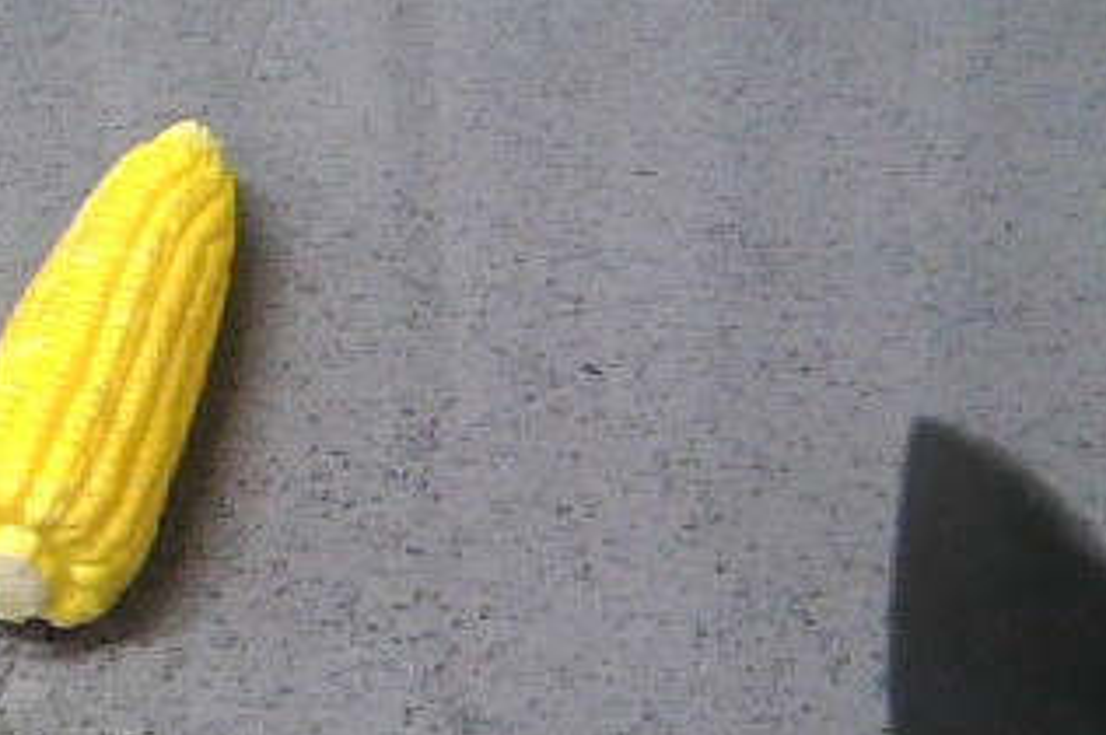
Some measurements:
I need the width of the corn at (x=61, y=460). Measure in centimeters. About 4.7 cm.
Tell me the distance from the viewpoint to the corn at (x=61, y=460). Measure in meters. About 0.363 m.
